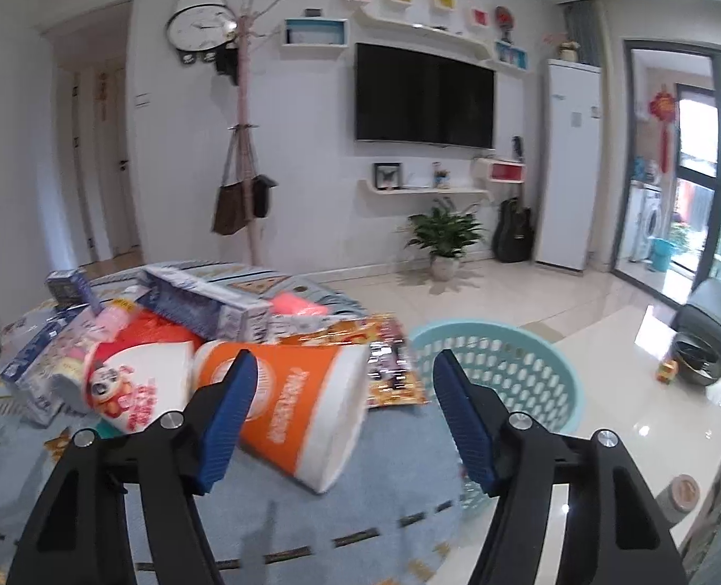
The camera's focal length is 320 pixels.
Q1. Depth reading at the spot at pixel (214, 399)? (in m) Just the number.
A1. 0.082

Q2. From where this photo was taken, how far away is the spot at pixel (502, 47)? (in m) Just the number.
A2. 1.723

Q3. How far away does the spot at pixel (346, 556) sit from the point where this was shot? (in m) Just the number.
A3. 0.129

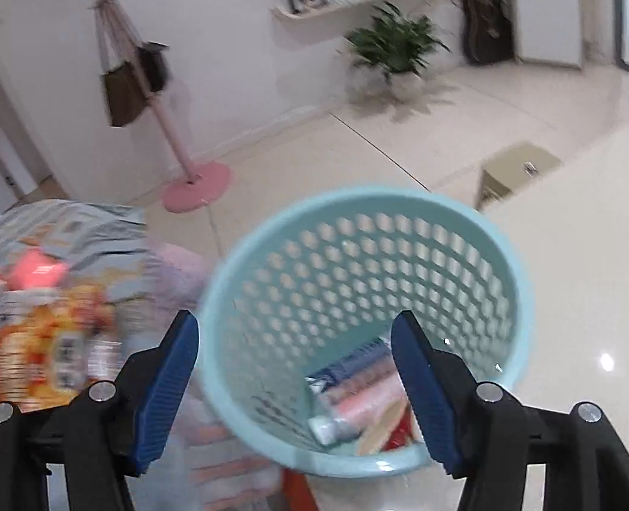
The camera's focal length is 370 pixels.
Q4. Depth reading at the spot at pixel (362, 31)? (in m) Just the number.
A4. 1.617

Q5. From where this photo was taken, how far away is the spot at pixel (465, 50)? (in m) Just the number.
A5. 1.936

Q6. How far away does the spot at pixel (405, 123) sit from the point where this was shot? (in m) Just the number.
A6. 1.665

